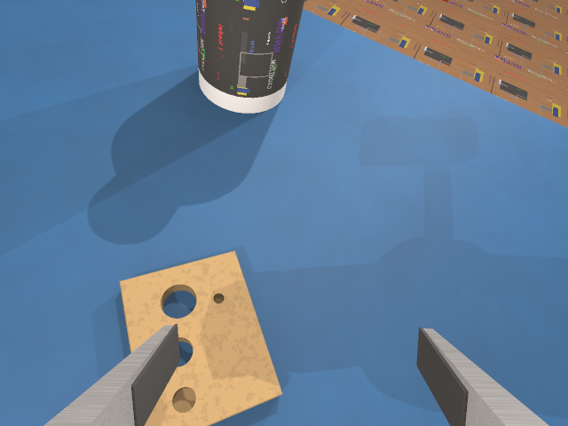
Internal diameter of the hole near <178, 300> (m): 0.02
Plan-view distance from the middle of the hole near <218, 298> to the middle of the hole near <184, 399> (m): 0.05
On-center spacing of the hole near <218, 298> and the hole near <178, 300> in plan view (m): 0.02
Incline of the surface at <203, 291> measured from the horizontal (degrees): 0
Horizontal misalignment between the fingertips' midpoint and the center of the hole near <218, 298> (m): 0.04
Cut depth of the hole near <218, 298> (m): 0.01
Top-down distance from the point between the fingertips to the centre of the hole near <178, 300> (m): 0.06
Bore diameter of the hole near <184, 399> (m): 0.01
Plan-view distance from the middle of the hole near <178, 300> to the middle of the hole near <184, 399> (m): 0.04
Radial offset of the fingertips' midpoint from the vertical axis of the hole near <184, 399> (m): 0.05
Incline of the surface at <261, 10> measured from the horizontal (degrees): 90
